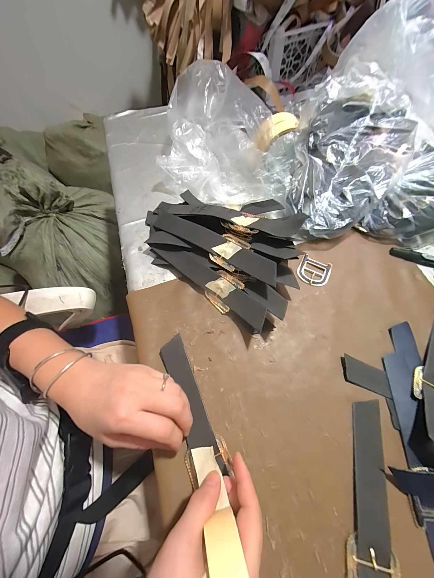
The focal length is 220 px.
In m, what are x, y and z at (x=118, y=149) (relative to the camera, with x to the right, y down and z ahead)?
(-0.223, -0.316, 0.498)

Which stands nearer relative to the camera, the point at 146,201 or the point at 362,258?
the point at 362,258

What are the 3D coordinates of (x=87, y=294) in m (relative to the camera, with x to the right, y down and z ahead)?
(-0.264, 0.011, 0.444)

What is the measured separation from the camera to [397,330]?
0.311 metres

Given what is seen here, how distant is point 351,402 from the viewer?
27.2 centimetres

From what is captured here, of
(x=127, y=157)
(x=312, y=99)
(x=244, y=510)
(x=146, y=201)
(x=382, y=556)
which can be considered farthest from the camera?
(x=127, y=157)

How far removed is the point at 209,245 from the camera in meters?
0.324

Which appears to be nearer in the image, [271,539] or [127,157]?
[271,539]

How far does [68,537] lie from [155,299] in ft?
1.033

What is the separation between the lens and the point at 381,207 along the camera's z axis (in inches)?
14.74

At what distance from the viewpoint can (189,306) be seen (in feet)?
1.076

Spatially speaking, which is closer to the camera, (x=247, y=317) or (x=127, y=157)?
(x=247, y=317)

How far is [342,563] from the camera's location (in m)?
0.210

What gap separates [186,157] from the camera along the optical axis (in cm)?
42.4

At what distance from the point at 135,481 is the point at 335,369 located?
0.350 metres

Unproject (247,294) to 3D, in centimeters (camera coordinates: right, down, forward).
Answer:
(4.2, 0.8, 30.3)

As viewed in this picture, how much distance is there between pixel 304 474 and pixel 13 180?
1018 millimetres

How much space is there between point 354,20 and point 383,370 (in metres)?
0.717

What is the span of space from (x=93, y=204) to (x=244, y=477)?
958mm

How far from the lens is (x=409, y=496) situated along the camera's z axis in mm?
231

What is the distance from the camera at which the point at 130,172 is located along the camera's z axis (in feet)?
1.534

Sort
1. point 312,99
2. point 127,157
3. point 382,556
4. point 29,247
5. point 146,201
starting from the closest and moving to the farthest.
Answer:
point 382,556 → point 312,99 → point 146,201 → point 127,157 → point 29,247

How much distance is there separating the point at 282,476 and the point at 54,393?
0.861 feet
